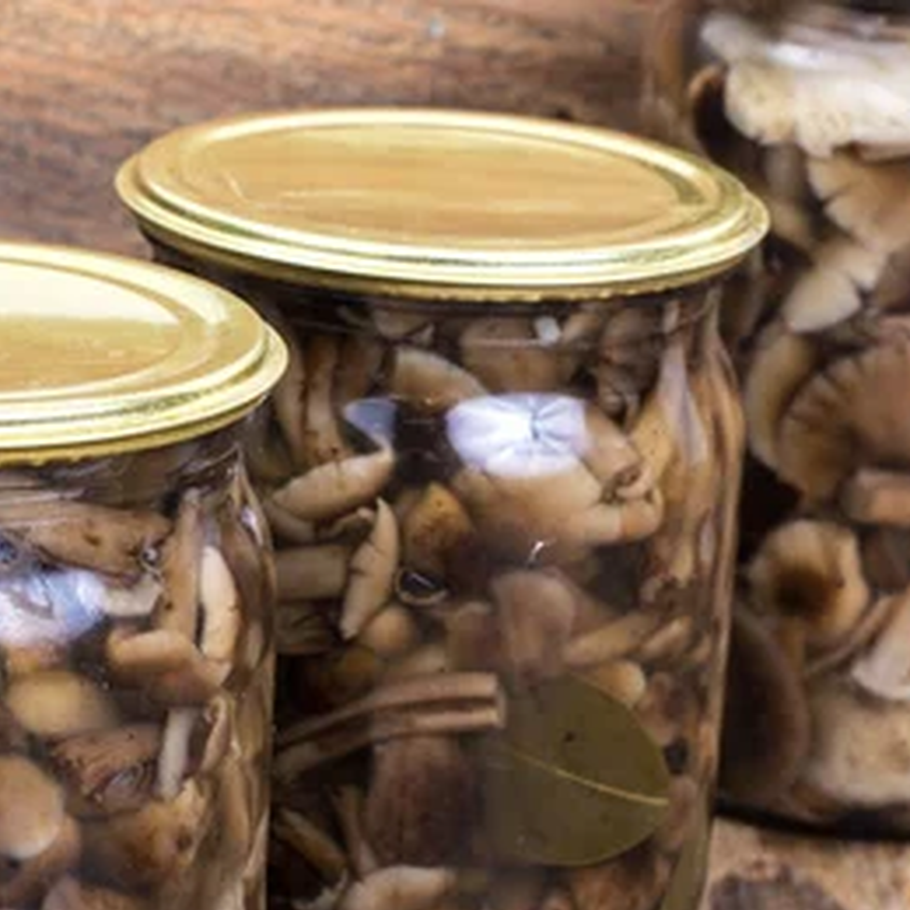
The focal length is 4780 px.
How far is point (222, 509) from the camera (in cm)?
58.2
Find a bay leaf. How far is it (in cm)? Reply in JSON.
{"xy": [572, 778], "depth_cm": 63.7}
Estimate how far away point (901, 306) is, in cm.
70.3
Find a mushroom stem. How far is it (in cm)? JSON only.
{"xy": [400, 698], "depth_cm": 63.0}
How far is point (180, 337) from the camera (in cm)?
57.9
